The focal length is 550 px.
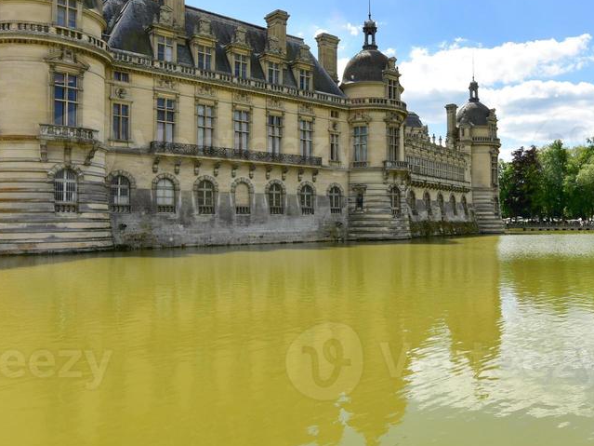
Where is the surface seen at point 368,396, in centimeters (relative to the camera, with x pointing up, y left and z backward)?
(-213, -95, -697)

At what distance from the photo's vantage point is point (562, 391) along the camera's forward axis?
267 inches

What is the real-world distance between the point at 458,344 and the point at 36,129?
26463mm

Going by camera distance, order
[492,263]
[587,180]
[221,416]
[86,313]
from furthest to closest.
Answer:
[587,180] → [492,263] → [86,313] → [221,416]

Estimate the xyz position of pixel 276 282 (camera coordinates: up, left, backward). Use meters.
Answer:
(-1.77, 0.47, -17.58)

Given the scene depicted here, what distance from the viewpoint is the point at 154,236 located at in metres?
35.2

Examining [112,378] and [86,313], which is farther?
[86,313]

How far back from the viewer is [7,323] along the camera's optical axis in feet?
39.5

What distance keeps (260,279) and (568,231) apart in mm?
61497

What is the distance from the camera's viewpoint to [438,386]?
7197 mm

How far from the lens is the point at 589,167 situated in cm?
7027

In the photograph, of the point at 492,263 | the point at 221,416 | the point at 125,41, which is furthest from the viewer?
the point at 125,41

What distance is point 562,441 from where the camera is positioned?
5367mm

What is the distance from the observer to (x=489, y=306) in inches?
501

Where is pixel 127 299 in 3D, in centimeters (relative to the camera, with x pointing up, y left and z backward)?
(-181, 402, -1474)

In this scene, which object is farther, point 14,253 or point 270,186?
point 270,186

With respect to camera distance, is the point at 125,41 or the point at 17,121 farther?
the point at 125,41

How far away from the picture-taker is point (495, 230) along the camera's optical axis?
63.8 meters

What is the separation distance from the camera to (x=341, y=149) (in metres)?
44.0

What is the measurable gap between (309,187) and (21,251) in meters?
19.4

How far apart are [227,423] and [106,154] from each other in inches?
1157

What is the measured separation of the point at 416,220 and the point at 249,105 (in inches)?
782

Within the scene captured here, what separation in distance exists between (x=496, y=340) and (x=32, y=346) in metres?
7.76
